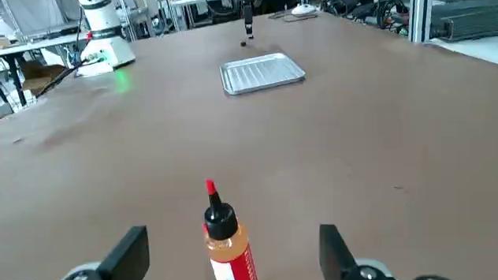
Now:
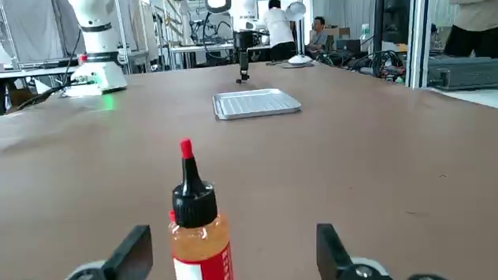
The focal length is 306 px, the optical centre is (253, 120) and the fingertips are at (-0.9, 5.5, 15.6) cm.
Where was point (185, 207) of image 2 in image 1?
[215, 228]
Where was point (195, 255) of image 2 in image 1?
[225, 257]
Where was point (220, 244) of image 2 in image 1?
[243, 248]
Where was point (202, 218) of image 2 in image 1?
[228, 233]
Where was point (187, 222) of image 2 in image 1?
[217, 236]
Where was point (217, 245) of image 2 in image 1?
[240, 249]
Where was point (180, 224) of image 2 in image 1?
[212, 237]
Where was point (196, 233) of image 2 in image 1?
[224, 243]
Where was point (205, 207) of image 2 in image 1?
[229, 225]
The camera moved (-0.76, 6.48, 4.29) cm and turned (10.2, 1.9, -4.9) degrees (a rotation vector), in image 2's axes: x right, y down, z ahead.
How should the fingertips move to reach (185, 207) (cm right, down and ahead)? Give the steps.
Same point in image 1: (215, 228)
Lens distortion: small
With the camera's turn undone = (215, 228) rotated by (-10.2, -1.9, 4.9) degrees = (189, 290)
Shift in y = 290 - 207 = 83 px
Pixels from centre = 290 - 120 = 170 px
Depth = (focal length * move down - pixels from centre * move ahead) / shift = (306 * 6.48 - 170 * 4.29) / 83 = (1982.88 - 729.3) / 83 = 1253.58 / 83 = 15.1 cm
Right of the camera = (x - centre x) * depth / focal length = (185 - 253) * 15.1 / 306 = -3.4 cm
Down from the camera = (y - centre y) * depth / focal length = (207 - 120) * 15.1 / 306 = 4.3 cm
Offset = (right, down, depth) - fingertips = (-3.4, 4.3, 15.1) - (-0.9, 5.5, 15.6) = (-2.5, -1.2, -0.5) cm
Between the fingers? maybe
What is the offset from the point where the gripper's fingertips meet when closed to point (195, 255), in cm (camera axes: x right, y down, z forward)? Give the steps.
Same point in image 1: (225, 257)
Lens distortion: small
With the camera's turn undone = (225, 257) rotated by (-10.2, -1.9, 4.9) degrees = (196, 326)
Shift in y = 326 - 255 = 71 px
Pixels from centre = 326 - 120 = 206 px
Depth = (focal length * move down - pixels from centre * move ahead) / shift = (306 * 6.48 - 206 * 4.29) / 71 = (1982.88 - 883.74) / 71 = 1099.14 / 71 = 15.5 cm
Right of the camera = (x - centre x) * depth / focal length = (195 - 253) * 15.5 / 306 = -2.9 cm
Down from the camera = (y - centre y) * depth / focal length = (255 - 120) * 15.5 / 306 = 6.8 cm
Offset = (right, down, depth) - fingertips = (-2.9, 6.8, 15.5) - (-0.9, 5.5, 15.6) = (-2.0, 1.3, -0.1) cm
Between the fingers? maybe
